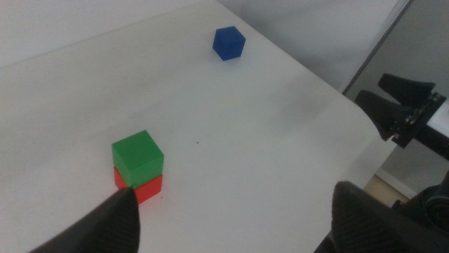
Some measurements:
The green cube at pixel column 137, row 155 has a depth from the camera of 41 centimeters.
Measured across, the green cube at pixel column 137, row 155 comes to 6 centimeters.
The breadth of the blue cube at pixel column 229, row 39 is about 8 centimeters.
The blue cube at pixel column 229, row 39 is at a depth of 70 centimeters.
